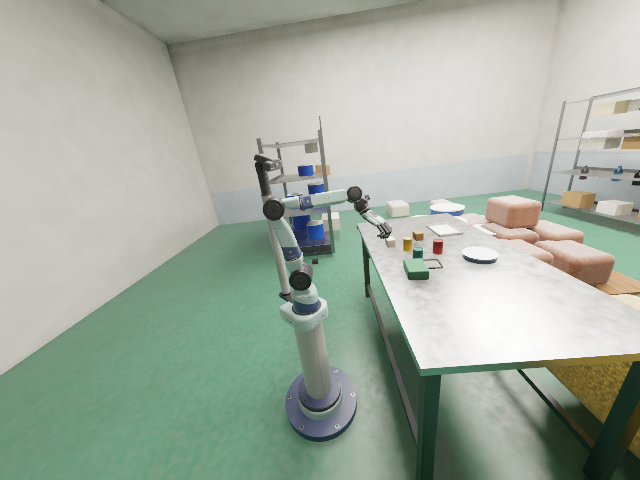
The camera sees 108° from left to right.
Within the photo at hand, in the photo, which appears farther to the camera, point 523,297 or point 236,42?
point 236,42

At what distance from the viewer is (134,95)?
4122 mm

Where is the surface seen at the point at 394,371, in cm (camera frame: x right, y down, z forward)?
(49.1, 86.6, 152.6)

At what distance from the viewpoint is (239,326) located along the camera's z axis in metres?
2.40

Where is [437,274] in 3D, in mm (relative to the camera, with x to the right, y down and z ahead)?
(662, 194, 1305)

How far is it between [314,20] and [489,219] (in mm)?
5375

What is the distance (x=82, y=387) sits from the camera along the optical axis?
6.336 feet

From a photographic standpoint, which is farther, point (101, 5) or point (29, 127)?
point (101, 5)

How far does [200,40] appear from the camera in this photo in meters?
5.11

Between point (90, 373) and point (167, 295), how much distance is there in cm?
121.5

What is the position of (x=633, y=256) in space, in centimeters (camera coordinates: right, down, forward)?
(362.5, 19.1, 267.9)

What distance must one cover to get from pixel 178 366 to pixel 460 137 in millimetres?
6959

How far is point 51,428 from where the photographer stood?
163.5 centimetres

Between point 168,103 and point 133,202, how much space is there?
2616 mm

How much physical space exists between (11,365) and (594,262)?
5.46m

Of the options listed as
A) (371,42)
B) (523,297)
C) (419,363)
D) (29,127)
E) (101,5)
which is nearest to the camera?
(419,363)

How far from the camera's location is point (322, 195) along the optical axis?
1.07m

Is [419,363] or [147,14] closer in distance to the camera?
[419,363]

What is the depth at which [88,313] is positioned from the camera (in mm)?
2989

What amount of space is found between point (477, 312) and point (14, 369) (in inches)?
154.88

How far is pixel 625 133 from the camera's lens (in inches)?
134.00

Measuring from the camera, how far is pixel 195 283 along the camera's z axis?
135.06 inches

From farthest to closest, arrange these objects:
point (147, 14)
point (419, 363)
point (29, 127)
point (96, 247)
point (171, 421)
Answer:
point (147, 14), point (96, 247), point (29, 127), point (171, 421), point (419, 363)
